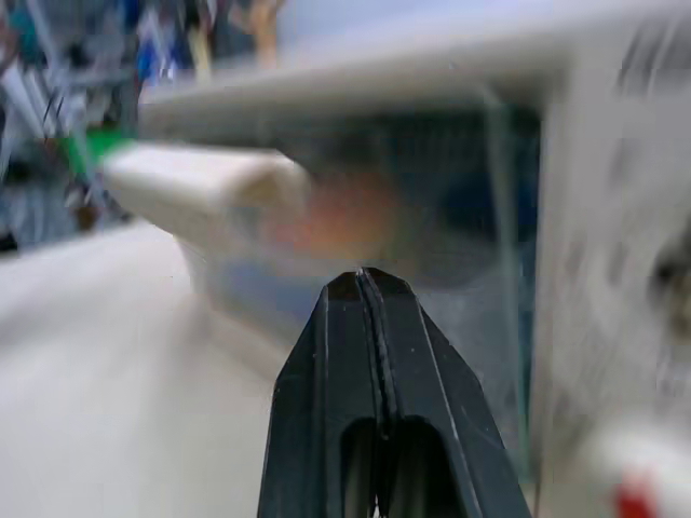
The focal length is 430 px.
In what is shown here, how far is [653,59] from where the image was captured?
0.083m

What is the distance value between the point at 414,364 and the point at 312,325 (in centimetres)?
1.8

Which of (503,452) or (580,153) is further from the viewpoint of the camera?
(580,153)

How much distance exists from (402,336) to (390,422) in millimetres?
14

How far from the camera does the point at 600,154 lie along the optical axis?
0.094 m

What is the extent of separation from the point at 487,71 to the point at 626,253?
5.6 centimetres

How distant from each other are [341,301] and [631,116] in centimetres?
7.3

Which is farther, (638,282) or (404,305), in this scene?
(638,282)

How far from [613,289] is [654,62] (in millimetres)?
53

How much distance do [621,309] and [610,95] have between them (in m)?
0.053

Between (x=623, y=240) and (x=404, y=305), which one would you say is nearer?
(x=404, y=305)

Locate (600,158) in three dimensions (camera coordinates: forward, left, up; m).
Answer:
(0.094, -0.058, 0.022)

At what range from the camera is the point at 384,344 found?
0.066m

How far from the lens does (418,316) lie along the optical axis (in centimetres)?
7.2

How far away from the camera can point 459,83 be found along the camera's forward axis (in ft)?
0.357

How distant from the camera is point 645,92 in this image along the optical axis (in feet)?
0.281

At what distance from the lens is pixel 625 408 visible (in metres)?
0.113

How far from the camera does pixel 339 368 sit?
0.062 meters

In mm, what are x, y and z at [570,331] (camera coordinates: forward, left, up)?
(113, -61, -20)

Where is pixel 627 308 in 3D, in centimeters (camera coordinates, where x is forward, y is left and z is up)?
(10.7, -7.3, -1.3)

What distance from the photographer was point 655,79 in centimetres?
8.5
